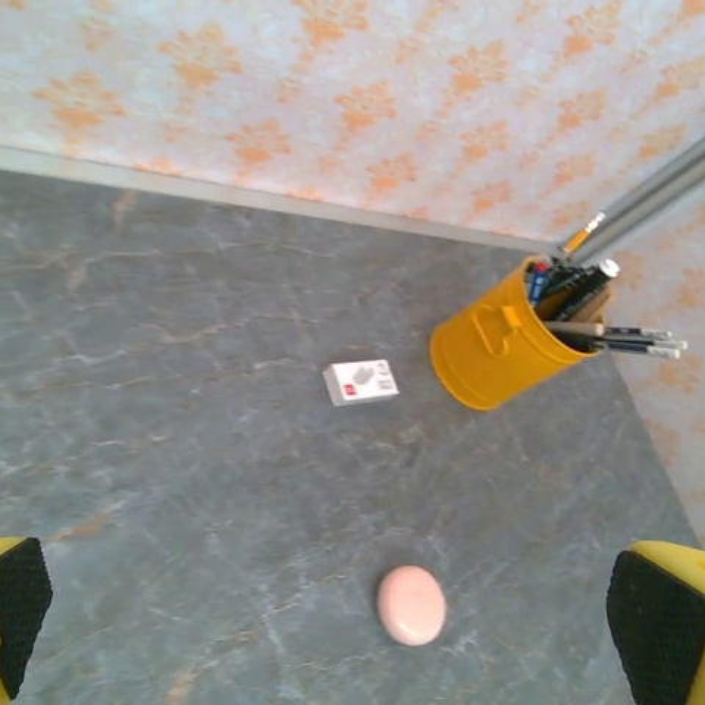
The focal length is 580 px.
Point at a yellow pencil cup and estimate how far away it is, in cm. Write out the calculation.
Pixel: (494, 351)
Edges: (473, 303), (532, 385)
Size in the image = √((532 − 473)² + (385 − 303)²) = 101 px
Real size ≈ 8.3 cm
Distance from the camera = focal length × real size ÷ size in the image = 580 × 8.3 ÷ 101 = 47.7 cm
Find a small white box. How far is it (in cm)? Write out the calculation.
Pixel: (353, 382)
Edges: (358, 362), (363, 401)
Size in the image = √((363 − 358)² + (401 − 362)²) = 39 px
Real size ≈ 3.2 cm
Distance from the camera = focal length × real size ÷ size in the image = 580 × 3.2 ÷ 39 = 47.6 cm
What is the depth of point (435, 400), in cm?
50.2
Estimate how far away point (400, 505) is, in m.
0.433
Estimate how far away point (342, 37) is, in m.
0.413
